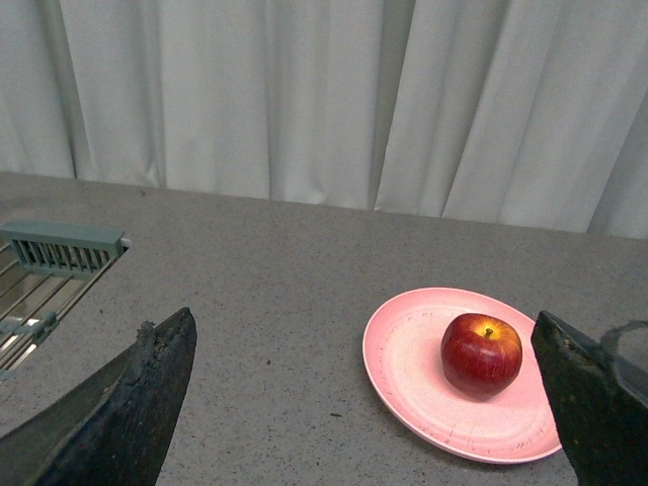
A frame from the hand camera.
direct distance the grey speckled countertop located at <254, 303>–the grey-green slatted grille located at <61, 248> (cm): 35.1
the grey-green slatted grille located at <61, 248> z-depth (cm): 63.3
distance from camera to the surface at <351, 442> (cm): 37.0
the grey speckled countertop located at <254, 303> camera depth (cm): 52.3
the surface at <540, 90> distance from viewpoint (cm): 62.5
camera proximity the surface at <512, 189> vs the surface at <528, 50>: surface at <528, 50>
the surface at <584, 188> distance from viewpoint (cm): 70.0
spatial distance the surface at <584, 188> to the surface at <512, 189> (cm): 12.0
